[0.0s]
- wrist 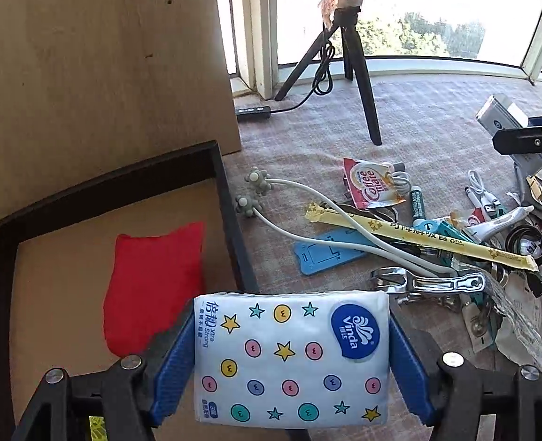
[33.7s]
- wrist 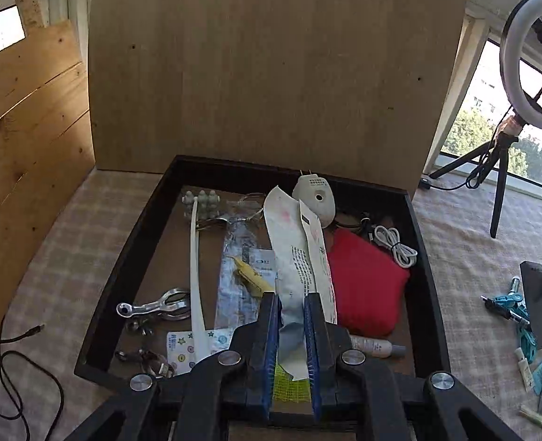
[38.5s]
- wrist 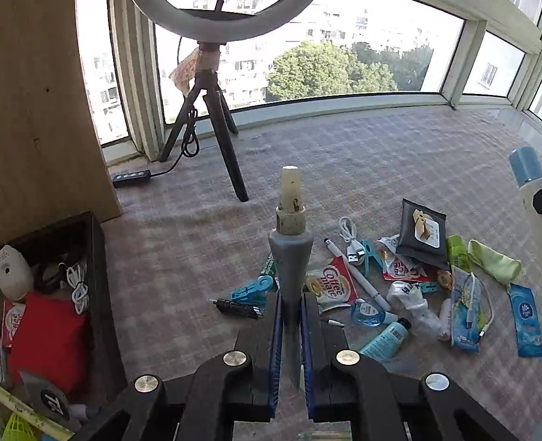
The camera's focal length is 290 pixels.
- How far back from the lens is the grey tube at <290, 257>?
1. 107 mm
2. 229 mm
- 1
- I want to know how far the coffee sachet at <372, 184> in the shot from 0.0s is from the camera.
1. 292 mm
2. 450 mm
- 1
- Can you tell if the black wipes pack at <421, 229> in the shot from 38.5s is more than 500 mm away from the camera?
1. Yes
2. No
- 2
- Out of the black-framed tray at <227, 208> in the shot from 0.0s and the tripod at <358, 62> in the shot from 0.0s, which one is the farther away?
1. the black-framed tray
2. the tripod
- 2
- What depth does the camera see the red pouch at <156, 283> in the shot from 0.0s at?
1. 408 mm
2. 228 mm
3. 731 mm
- 2
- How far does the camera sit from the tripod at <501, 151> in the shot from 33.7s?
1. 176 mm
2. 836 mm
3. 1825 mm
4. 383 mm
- 4
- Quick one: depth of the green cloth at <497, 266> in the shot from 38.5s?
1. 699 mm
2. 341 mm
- 2
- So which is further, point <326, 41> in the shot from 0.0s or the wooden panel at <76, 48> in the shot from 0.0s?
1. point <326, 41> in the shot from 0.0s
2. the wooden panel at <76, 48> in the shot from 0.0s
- 1
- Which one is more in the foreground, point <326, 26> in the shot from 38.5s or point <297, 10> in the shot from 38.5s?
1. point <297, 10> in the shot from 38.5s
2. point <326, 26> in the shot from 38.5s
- 1
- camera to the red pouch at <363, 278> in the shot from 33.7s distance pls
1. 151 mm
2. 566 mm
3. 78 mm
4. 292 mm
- 4
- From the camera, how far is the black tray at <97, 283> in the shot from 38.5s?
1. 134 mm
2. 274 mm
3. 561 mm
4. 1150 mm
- 2
